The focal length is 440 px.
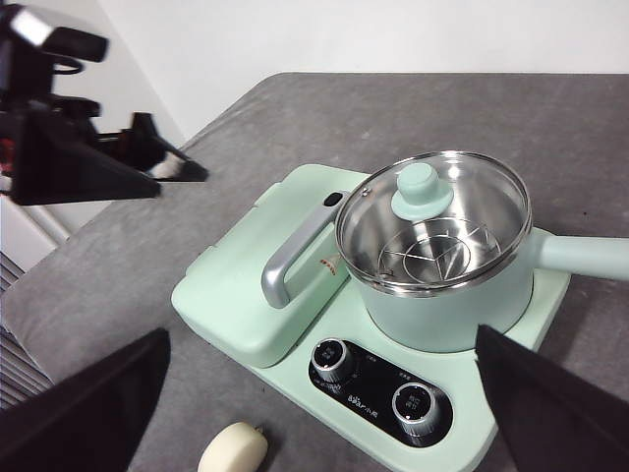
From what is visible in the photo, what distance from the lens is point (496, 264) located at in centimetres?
31.3

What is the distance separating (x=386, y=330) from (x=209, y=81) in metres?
1.125

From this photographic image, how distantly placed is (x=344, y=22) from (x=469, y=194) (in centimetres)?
62.2

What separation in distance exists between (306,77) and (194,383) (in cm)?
74.3

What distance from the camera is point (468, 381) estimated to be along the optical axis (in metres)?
0.346

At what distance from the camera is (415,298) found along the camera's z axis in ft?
1.065

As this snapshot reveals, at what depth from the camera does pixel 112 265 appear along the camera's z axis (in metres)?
0.732

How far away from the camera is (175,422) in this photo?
18.84 inches

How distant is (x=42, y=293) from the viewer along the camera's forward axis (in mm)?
739

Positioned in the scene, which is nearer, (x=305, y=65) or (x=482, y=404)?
(x=482, y=404)

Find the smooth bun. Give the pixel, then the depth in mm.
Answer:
(234, 449), 391 mm

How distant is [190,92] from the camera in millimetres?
1416

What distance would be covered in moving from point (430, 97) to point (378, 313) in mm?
511

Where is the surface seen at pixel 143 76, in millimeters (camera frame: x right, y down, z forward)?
(-604, -537, 1508)

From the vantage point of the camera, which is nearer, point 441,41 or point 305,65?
point 441,41

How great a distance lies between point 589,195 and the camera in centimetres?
50.2

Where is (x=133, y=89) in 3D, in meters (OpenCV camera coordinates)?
(-0.634, -0.485, 1.493)

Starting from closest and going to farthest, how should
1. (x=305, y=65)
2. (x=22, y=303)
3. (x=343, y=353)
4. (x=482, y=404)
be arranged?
1. (x=482, y=404)
2. (x=343, y=353)
3. (x=22, y=303)
4. (x=305, y=65)
